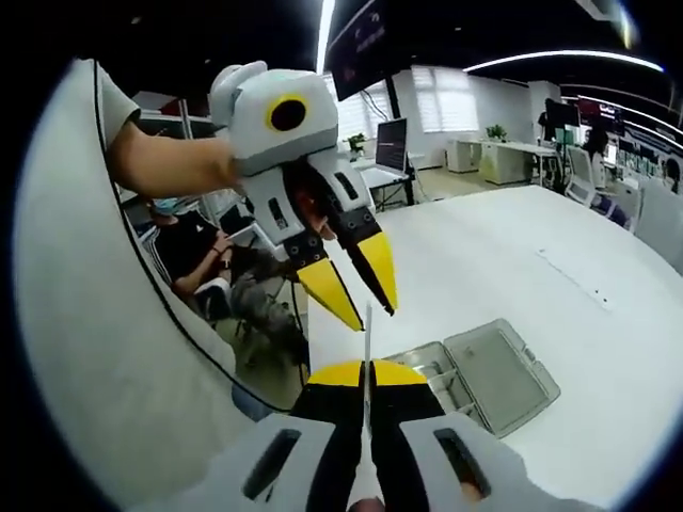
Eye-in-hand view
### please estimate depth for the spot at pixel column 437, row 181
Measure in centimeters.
373.9

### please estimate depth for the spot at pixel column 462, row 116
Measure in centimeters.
391.3

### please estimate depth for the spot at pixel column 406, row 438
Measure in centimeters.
4.8

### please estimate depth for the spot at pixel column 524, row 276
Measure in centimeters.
39.8

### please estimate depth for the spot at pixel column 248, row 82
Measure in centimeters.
9.7

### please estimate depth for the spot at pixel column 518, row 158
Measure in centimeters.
300.4

